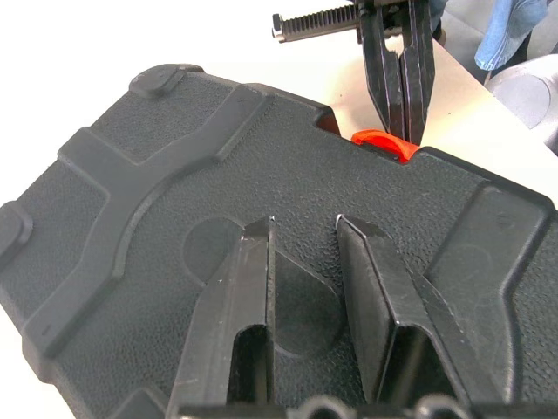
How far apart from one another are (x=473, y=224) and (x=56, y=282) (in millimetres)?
139

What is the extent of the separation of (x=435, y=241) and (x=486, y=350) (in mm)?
30

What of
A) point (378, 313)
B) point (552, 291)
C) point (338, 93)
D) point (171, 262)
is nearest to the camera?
point (378, 313)

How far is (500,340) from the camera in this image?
8.1 cm

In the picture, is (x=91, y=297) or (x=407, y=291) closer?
(x=407, y=291)

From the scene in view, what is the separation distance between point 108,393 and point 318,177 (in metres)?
0.092

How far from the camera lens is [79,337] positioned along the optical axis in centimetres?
11.1

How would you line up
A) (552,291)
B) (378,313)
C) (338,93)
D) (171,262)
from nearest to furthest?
1. (378,313)
2. (552,291)
3. (171,262)
4. (338,93)

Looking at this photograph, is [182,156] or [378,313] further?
[182,156]

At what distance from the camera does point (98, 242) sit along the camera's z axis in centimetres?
12.5

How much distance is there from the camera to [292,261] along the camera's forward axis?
0.104m

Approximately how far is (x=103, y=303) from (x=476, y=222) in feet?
0.387

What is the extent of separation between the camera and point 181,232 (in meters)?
0.119

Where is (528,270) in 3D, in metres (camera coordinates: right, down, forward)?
(0.066, 0.016, 0.089)

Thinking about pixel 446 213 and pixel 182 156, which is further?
pixel 182 156

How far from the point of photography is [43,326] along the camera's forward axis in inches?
4.50

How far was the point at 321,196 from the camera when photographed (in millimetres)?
113

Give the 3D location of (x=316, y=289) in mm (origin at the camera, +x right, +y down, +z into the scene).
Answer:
(11, 23, 99)

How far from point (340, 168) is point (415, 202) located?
26mm

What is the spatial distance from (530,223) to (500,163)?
7.9 cm

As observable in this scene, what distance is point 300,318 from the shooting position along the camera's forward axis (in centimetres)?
9.6

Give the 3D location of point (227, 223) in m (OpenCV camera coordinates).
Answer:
(-0.017, 0.004, 0.116)

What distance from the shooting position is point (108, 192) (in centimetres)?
13.5
